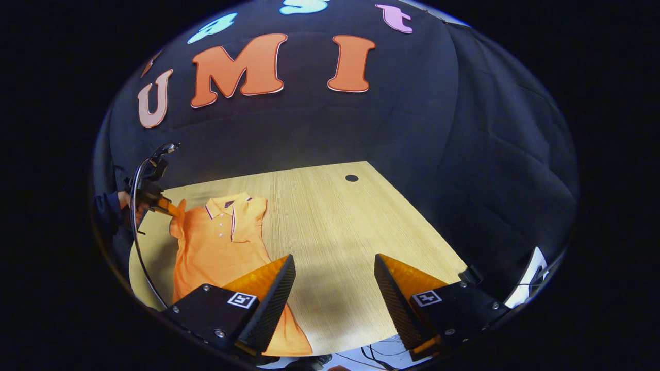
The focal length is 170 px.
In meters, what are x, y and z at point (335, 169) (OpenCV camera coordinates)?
(0.020, -0.096, 0.689)

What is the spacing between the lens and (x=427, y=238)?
357 mm

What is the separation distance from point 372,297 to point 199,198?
67.3cm

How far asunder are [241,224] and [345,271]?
293mm

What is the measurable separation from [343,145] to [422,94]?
1.423 feet

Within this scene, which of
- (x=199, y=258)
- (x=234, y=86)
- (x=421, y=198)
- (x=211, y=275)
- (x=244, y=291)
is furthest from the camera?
(x=421, y=198)

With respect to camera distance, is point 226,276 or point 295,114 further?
point 295,114

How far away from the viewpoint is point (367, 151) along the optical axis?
713 mm

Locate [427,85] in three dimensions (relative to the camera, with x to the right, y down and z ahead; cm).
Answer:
(39.1, -48.1, 45.2)

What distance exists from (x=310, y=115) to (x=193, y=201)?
58.7cm

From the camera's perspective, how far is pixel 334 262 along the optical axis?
0.320 meters

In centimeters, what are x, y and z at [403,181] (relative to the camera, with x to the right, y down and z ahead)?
(34.7, -4.5, 74.4)

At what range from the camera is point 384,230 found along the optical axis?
0.398 metres

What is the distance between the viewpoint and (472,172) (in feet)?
1.493

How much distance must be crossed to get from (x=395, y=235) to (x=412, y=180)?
430 mm

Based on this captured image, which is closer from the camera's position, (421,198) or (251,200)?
(251,200)

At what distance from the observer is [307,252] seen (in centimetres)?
34.2

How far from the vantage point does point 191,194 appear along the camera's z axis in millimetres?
518

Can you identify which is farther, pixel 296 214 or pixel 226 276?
pixel 296 214

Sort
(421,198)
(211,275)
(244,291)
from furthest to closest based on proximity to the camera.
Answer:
(421,198)
(211,275)
(244,291)

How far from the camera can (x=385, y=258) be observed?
0.430 ft

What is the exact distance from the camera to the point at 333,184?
59.1 cm

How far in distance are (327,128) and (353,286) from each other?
57.5cm
